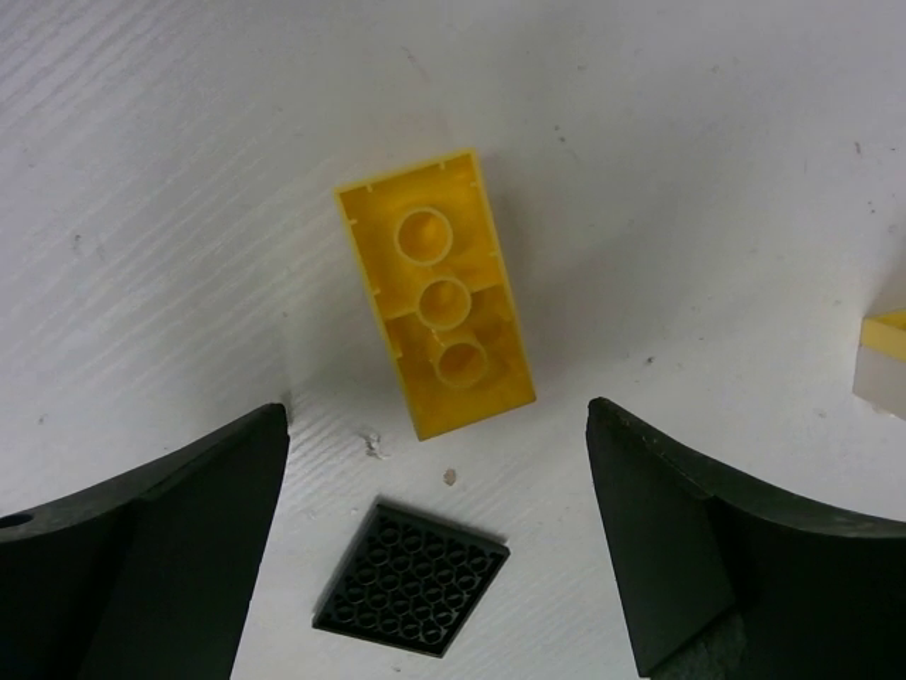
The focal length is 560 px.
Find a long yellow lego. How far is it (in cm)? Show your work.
Location: (419, 223)
Opposite edges: (404, 171), (479, 419)
Size in the image = √((479 - 404)² + (419 - 171)²) = 259 px
True size ≈ 6.1 cm
Depth = focal length × true size / size in the image = 560 × 6.1 / 259 = 13.2 cm
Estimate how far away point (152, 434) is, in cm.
14.8
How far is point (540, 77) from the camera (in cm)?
13.6
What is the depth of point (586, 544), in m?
0.191
